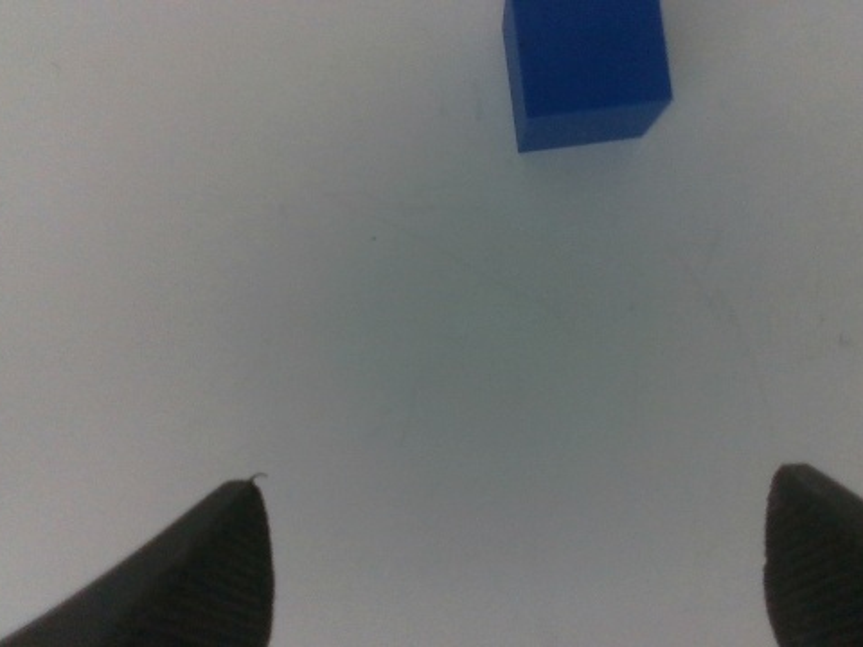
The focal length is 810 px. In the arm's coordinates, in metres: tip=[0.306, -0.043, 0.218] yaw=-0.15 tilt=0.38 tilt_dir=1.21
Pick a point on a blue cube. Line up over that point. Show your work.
Blue cube: at (588, 72)
Spot straight below the gripper: (463, 407)
Gap right in the image ≈ 0.042 m
Gap up in the image ≈ 0.112 m
Image right, in the arm's axes = (cos(yaw), sin(yaw)) = (cos(-0.15), sin(-0.15)) = (0.989, -0.149)
Image up, in the arm's axes = (-sin(yaw), cos(yaw)) = (0.149, 0.989)
Move = gap right × image right + gap up × image up = 0.042 × (0.989, -0.149) + 0.112 × (0.149, 0.989) = (0.058, 0.105) m
Goal = tip + move = (0.306, -0.043) + (0.058, 0.105) = (0.364, 0.062) m
Length of the move = √(0.058² + 0.105²) = 0.120 m
Lined up already (within 0.02 m)? 0.120 ≥ 0.02, so no
